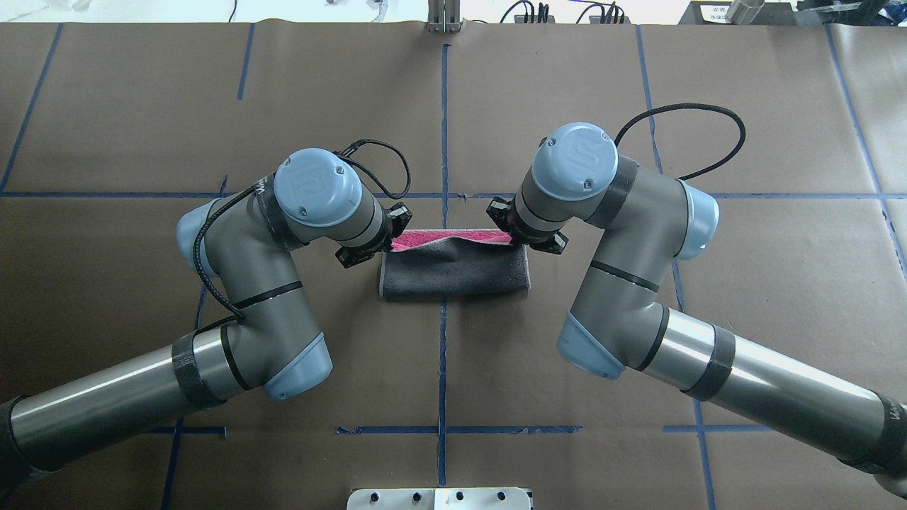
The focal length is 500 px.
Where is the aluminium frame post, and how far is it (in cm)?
(443, 15), 99.2 cm
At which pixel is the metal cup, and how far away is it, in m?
(740, 12), 1.078 m
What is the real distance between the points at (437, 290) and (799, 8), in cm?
107.2
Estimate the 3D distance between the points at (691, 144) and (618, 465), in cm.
59.4
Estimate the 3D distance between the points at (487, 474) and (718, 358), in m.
0.396
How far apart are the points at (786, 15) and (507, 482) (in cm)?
115.7
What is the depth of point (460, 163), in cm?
92.3
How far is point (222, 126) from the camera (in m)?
0.942
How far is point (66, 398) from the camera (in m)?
0.470
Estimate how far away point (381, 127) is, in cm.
94.6
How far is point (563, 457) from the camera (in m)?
0.742
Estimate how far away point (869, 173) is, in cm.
92.6
